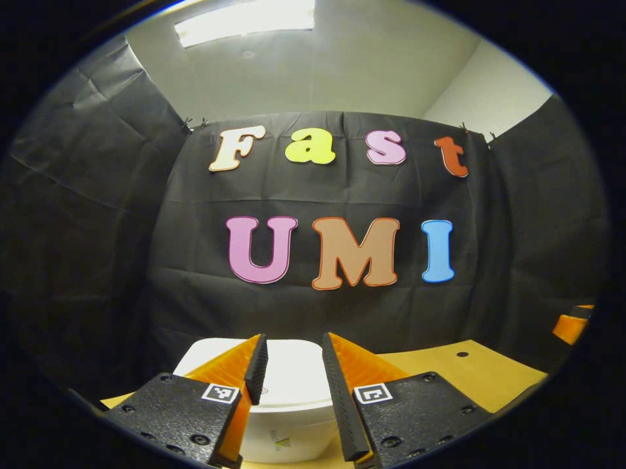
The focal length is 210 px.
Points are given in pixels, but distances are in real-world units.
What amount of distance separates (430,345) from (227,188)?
1175 millimetres

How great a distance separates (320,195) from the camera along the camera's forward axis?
2.608 feet

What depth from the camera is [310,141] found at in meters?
0.874

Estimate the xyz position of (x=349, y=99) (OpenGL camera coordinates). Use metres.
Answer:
(0.369, 1.415, -1.514)

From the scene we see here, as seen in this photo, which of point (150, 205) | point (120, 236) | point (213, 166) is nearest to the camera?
point (120, 236)

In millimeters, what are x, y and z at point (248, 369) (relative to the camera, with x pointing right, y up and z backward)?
(-33, -82, -84)

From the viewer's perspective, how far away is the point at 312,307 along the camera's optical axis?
71.7 centimetres

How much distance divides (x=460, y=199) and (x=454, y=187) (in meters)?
0.065

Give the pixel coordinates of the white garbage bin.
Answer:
(289, 391)

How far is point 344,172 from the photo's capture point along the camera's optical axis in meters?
0.825

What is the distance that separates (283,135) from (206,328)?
1.092 m

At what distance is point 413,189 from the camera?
0.775 meters

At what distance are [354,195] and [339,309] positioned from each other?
0.502 meters

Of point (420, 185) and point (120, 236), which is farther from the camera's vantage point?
point (420, 185)

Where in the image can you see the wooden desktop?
(468, 374)

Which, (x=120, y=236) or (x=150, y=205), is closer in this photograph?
(x=120, y=236)

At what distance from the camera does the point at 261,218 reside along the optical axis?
78.3 cm

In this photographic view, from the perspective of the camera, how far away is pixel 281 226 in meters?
0.763

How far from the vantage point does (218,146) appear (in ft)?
2.946
